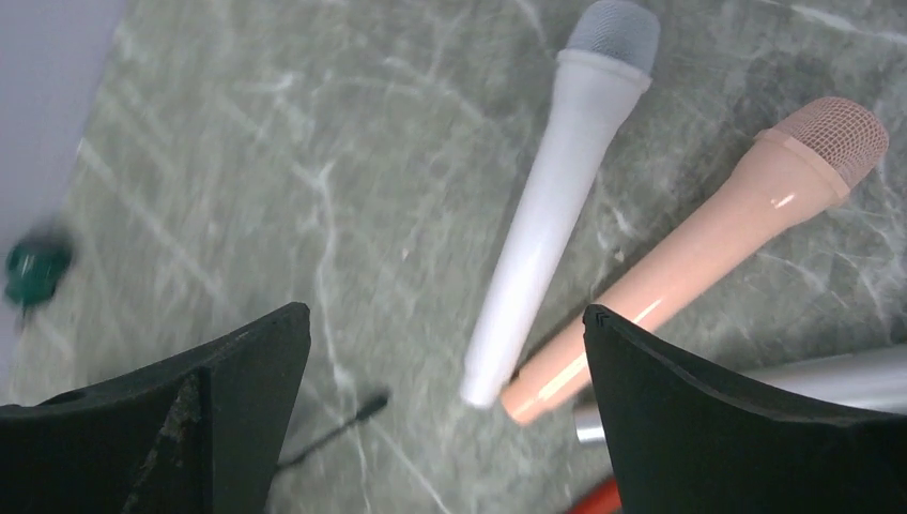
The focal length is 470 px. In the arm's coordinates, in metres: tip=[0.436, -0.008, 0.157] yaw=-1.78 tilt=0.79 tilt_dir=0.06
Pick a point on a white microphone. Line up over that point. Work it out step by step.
White microphone: pixel (605, 59)
Spot straight below the gripper: (508, 264)
Offset right in the image ≈ 0.050 m
Offset up in the image ≈ 0.104 m
Image right, in the arm's axes = (cos(yaw), sin(yaw)) = (cos(-1.78), sin(-1.78)) = (-0.208, -0.978)
Image up, in the arm's axes = (-sin(yaw), cos(yaw)) = (0.978, -0.208)
Move = offset right · image right + offset up · image up = 0.050 · (-0.208, -0.978) + 0.104 · (0.978, -0.208) = (0.091, -0.071) m
New position = tip + move = (0.436, -0.008) + (0.091, -0.071) = (0.527, -0.079) m
Distance to move = √(0.091² + (-0.071)²) = 0.115 m
Already lined up (within 0.02 m)? 0.115 ≥ 0.02, so no
